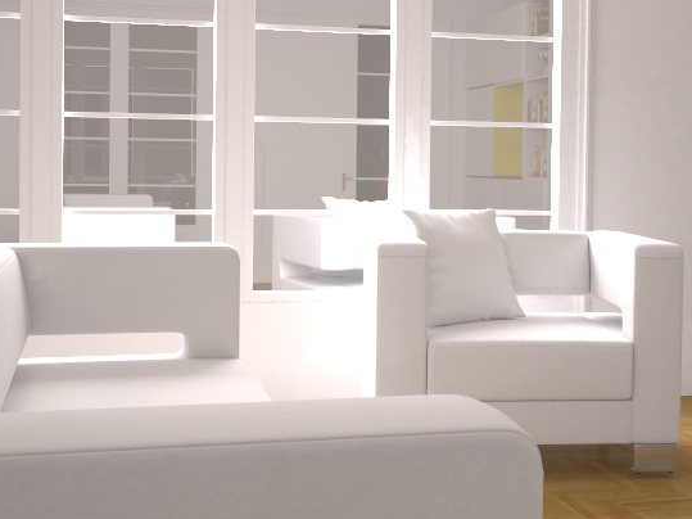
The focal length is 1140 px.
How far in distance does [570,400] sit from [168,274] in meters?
1.51

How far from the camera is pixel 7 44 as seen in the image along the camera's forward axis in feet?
15.6

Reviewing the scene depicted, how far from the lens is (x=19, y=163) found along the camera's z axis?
4.77 meters

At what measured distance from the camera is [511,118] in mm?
5255

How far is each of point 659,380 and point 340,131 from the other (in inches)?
73.1

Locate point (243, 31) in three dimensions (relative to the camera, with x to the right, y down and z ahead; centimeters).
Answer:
(-44, -99, 491)

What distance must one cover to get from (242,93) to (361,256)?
91 centimetres

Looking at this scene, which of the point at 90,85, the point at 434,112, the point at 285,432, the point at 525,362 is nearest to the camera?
the point at 285,432

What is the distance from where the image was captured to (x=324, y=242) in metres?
5.11

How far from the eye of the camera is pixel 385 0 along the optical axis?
16.7 ft

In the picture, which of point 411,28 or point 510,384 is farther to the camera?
point 411,28

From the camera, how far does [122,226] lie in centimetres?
492

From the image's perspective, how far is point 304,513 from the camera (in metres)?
1.08

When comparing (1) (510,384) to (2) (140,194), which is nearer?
(1) (510,384)

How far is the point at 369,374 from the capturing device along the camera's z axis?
14.0 ft

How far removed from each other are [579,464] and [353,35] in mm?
2116

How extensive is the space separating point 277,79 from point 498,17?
3.53 feet

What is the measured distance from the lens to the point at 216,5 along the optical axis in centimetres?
489

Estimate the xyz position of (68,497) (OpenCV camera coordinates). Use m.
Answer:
(-0.24, 0.21, 1.03)

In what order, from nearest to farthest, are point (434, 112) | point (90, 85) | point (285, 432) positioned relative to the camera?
point (285, 432) → point (90, 85) → point (434, 112)

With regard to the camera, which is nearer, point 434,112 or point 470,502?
point 470,502

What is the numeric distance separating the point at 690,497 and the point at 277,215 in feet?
7.06

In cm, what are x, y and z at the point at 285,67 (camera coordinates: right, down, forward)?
(-27, -85, 501)
